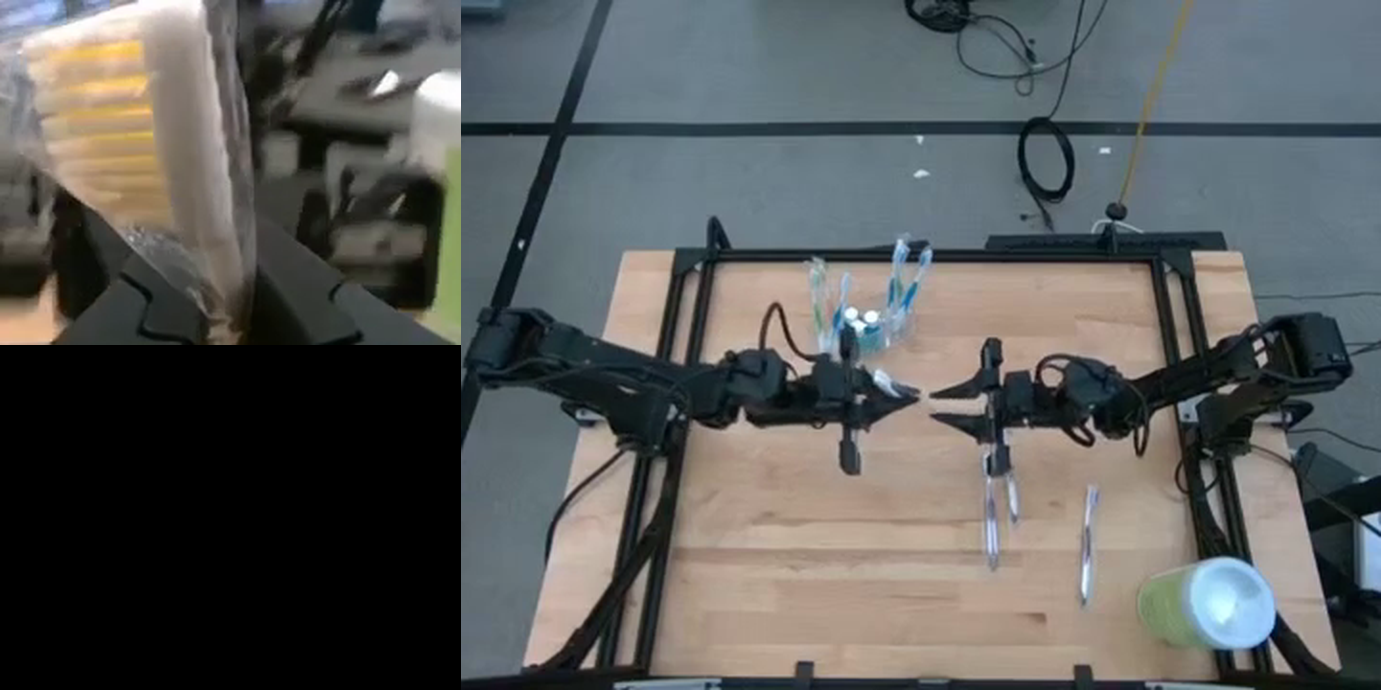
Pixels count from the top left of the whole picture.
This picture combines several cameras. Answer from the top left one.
(1) Quick one: depth of pixel (x=73, y=225)?
Solution: Depth: 19.5cm.
(2) Quick one: depth of pixel (x=400, y=211)?
Solution: Depth: 22.6cm.
(3) Quick one: depth of pixel (x=375, y=202)?
Solution: Depth: 22.7cm.
